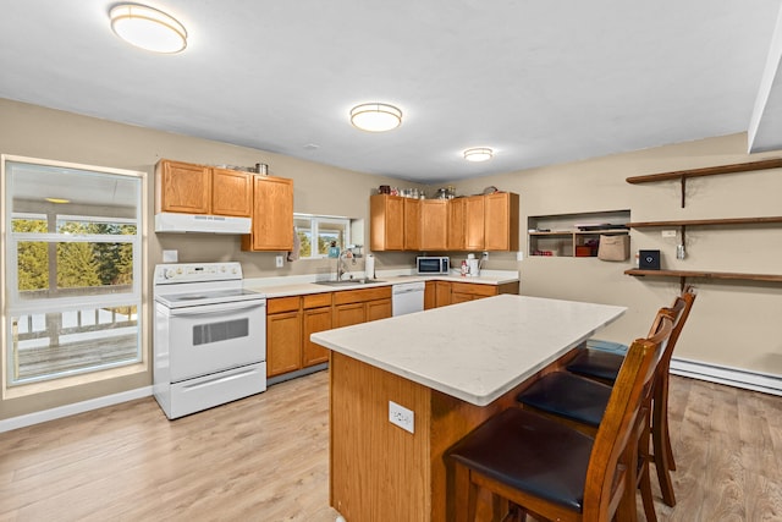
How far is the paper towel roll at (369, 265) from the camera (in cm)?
496.1
